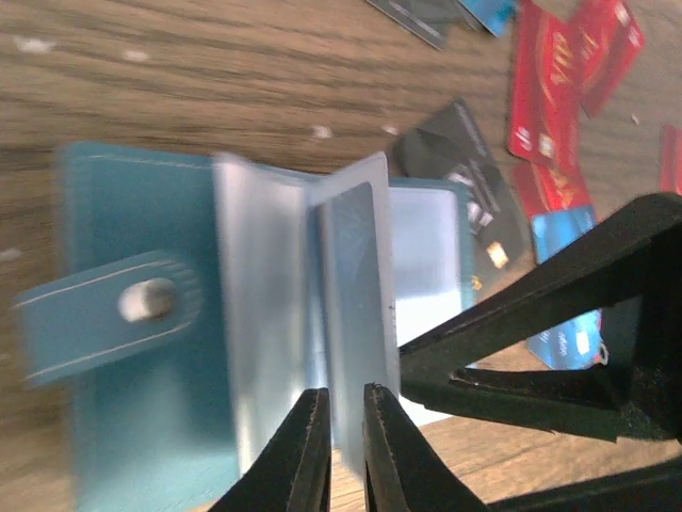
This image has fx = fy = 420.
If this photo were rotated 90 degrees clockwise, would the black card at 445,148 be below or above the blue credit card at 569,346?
above
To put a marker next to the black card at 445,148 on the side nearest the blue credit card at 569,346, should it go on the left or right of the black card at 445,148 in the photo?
right
